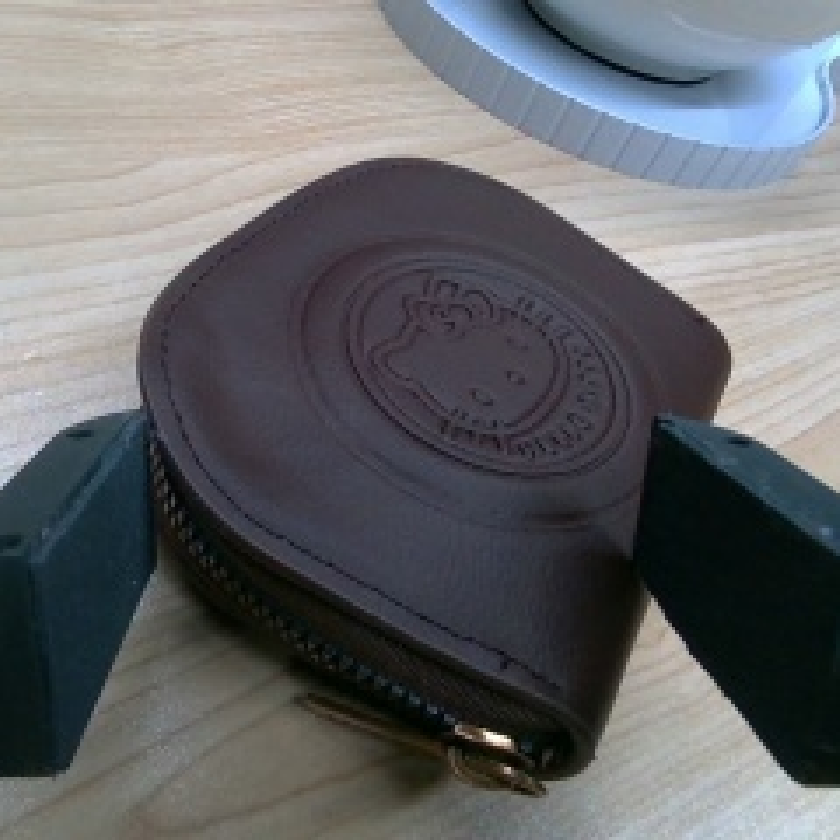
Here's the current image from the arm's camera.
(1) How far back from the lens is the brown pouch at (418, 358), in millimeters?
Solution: About 121 mm from the camera.
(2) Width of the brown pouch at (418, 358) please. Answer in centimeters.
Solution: Best guess: 8.0 cm.
